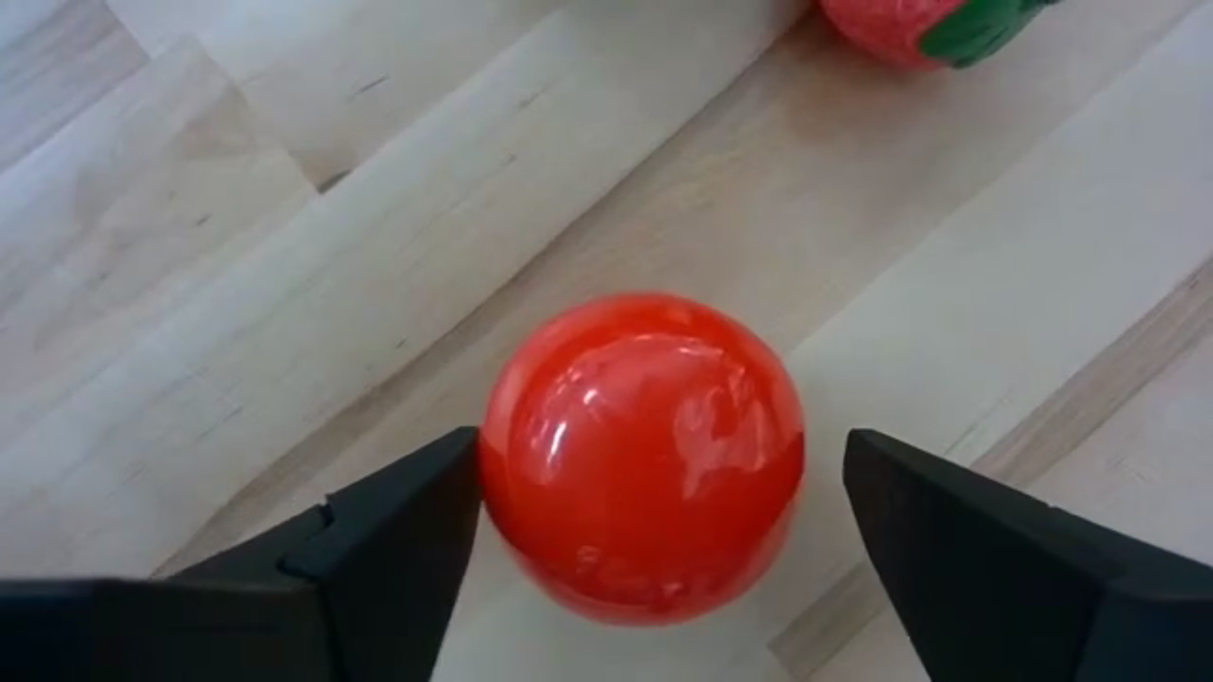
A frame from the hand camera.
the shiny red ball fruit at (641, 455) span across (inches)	1.9
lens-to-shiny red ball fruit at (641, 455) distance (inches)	3.3
